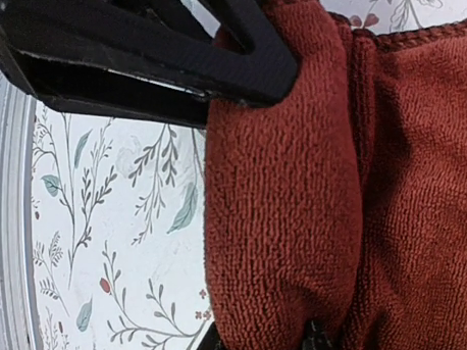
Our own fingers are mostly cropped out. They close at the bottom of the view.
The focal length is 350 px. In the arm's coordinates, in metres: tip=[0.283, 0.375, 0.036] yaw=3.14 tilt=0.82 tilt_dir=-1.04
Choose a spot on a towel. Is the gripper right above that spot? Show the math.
Towel: pixel (398, 205)
Spot straight below the gripper: (265, 332)
Offset right in the picture: about 0.038 m
Offset up in the picture: about 0.036 m
Picture right, in the arm's axes = (cos(yaw), sin(yaw)) = (cos(3.14), sin(3.14)) = (-1.000, 0.002)
Picture up, in the arm's axes = (-sin(yaw), cos(yaw)) = (-0.002, -1.000)
Move = offset right * picture right + offset up * picture up = 0.038 * (-1.000, 0.002) + 0.036 * (-0.002, -1.000) = (-0.038, -0.036) m
Target = tip + move = (0.283, 0.375) + (-0.038, -0.036) = (0.245, 0.339) m
Length of the move = sqrt((-0.038)^2 + (-0.036)^2) = 0.052 m
Lined up (within 0.02 m)? 0.052 >= 0.02, so no
